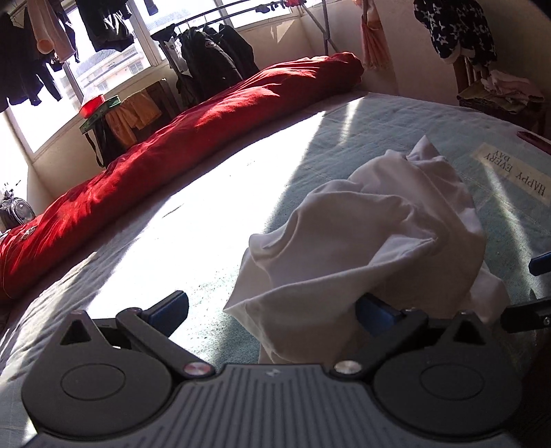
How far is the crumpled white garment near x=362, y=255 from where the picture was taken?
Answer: ~153 mm
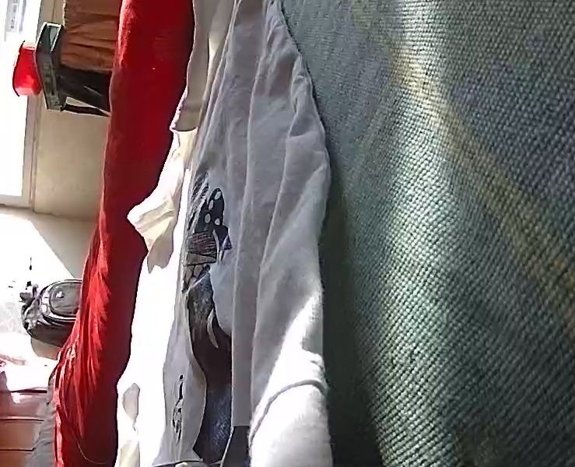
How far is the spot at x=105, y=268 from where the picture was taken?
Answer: ~955 mm
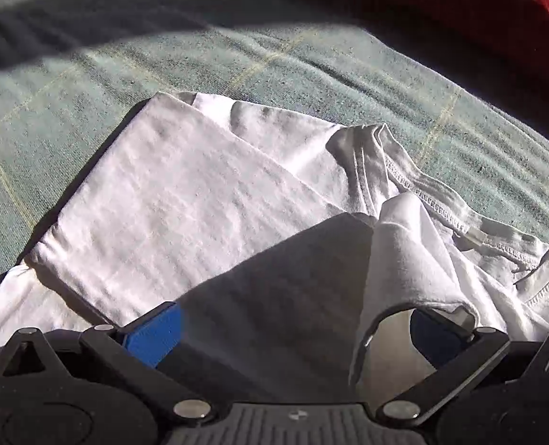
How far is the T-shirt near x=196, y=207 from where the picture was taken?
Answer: ~215 mm
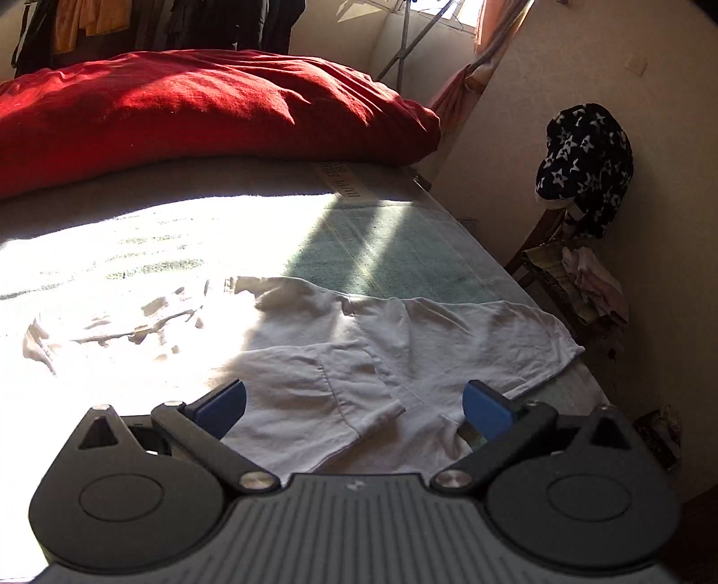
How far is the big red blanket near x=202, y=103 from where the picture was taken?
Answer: ~381 mm
